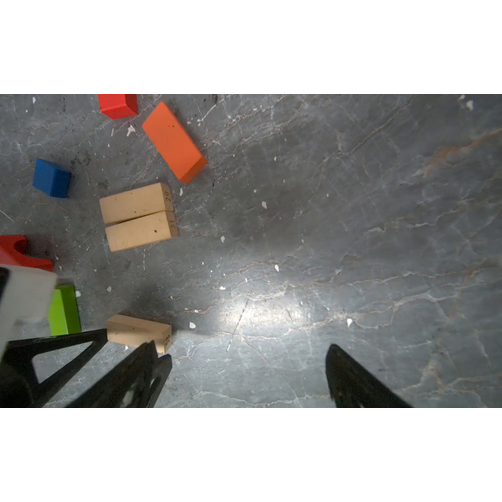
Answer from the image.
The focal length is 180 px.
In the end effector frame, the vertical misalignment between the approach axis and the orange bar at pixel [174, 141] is 99 mm up.
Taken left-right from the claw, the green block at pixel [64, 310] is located 211 mm to the left.
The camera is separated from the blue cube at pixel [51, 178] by 191 mm.
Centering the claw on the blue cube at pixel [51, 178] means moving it 201 mm to the left and 68 mm up.
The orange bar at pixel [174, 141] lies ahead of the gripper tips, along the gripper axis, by 121 mm.
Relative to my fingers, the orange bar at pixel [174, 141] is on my left.
